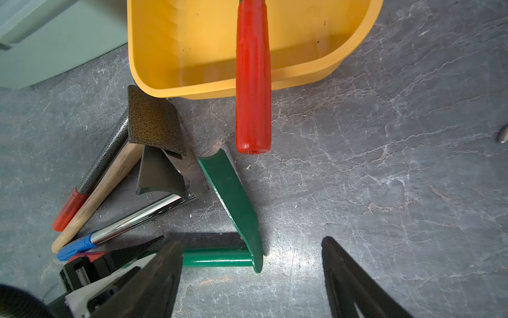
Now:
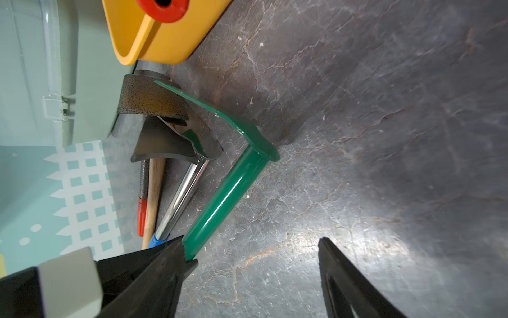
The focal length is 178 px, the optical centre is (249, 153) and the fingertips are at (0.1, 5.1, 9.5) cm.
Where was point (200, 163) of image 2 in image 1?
[187, 199]
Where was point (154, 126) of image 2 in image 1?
[154, 154]
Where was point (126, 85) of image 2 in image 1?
[133, 103]
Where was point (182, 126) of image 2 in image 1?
[178, 159]
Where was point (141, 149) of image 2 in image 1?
[143, 182]
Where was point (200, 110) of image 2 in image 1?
[194, 145]
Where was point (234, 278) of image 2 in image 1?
[183, 293]
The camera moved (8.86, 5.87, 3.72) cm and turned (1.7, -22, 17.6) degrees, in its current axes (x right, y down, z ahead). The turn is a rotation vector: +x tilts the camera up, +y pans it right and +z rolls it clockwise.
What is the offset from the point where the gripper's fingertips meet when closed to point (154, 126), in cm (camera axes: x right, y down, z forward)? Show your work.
Same point in image 1: (154, 154)
Lens distortion: small
Corrected for the turn = (154, 154) rotated by (-1.7, 22, -17.6) degrees = (234, 175)
Shift in x = 234 - 154 = 80 px
Pixels from centre = 234 - 249 = -15 px
Depth = (focal length * move right - pixels from centre * move ahead) / shift = (178 * 8.86 - (-15) * 3.72) / 80 = (1577.08 - (-55.8)) / 80 = 1632.88 / 80 = 20.4 cm
Right of the camera = (x - centre x) * depth / focal length = (154 - 249) * 20.4 / 178 = -10.9 cm
Down from the camera = (y - centre y) * depth / focal length = (126 - 153) * 20.4 / 178 = -3.1 cm
From the fingertips = (right, down, depth) - fingertips = (-10.9, -3.1, 20.4) - (0.1, 5.1, 9.5) = (-11.0, -8.2, 10.9) cm
Would closing now pinch that exact spot? no
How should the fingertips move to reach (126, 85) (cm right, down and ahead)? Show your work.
Same point in image 1: (133, 103)
Lens distortion: small
Corrected for the turn = (133, 103) rotated by (-1.7, 22, -17.6) degrees = (207, 138)
Shift in x = 207 - 126 = 81 px
Pixels from centre = 207 - 249 = -42 px
Depth = (focal length * move right - pixels from centre * move ahead) / shift = (178 * 8.86 - (-42) * 3.72) / 81 = (1577.08 - (-156.24)) / 81 = 1733.32 / 81 = 21.4 cm
Right of the camera: about -14.7 cm
Down from the camera: about -7.7 cm
From the fingertips = (right, down, depth) - fingertips = (-14.7, -7.7, 21.4) - (0.1, 5.1, 9.5) = (-14.8, -12.8, 11.9) cm
Would closing now pinch that exact spot? no
